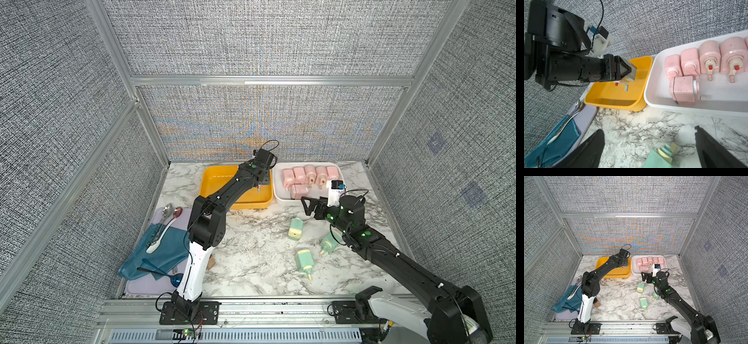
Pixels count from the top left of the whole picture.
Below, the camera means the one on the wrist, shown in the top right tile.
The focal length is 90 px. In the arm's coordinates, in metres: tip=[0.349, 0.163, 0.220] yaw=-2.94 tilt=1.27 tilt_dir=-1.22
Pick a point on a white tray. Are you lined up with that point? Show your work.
White tray: pixel (707, 112)
Where the gripper would land if lowered straight down: (686, 161)
Gap right in the image ≈ 0.076 m
Gap up in the image ≈ 0.070 m
Image right, in the arm's axes = (cos(yaw), sin(yaw)) = (cos(-2.94), sin(-2.94)) = (-0.980, -0.200)
Image up, in the arm's axes = (-sin(yaw), cos(yaw)) = (0.200, -0.980)
Move = gap right × image right + gap up × image up = 0.076 × (-0.980, -0.200) + 0.070 × (0.200, -0.980) = (-0.060, -0.084) m
Goal = tip + move = (0.349, 0.163) + (-0.060, -0.084) = (0.289, 0.079) m
Length of the move = √((-0.060)² + (-0.084)²) = 0.103 m
Lined up (within 0.02 m)? 0.103 ≥ 0.02, so no
